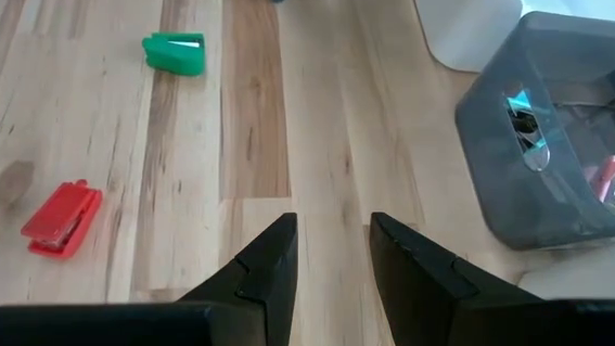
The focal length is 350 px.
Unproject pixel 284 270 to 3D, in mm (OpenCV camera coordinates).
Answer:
(-5, 21, 77)

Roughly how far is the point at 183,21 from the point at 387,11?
174 mm

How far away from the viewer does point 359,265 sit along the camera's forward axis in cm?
21.0

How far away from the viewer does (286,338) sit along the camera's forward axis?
86 mm

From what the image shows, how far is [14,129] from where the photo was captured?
7.81 inches

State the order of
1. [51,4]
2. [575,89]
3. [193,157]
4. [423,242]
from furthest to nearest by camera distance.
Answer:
[575,89]
[51,4]
[193,157]
[423,242]

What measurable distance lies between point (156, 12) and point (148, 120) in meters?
0.094

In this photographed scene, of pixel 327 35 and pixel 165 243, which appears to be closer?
pixel 165 243

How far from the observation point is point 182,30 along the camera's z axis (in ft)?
0.827

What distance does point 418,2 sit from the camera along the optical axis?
12.37 inches

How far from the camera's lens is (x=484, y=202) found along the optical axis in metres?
0.242

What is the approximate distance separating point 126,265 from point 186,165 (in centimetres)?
6.4

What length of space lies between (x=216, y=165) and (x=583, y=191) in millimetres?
197

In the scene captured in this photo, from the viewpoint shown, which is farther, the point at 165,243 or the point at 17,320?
the point at 165,243

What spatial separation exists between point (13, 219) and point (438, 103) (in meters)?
0.285

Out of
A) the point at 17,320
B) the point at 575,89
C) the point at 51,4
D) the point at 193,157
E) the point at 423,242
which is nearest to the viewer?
the point at 17,320

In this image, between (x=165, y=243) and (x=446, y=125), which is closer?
(x=165, y=243)

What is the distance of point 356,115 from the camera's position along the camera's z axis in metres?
0.254

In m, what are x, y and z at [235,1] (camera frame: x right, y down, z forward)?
(-0.057, -0.137, 0.275)

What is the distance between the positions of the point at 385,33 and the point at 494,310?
0.287 meters

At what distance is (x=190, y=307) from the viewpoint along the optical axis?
0.117ft

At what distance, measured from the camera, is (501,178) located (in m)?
0.224

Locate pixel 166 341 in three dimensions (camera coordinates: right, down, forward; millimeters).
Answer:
(-15, 17, 36)
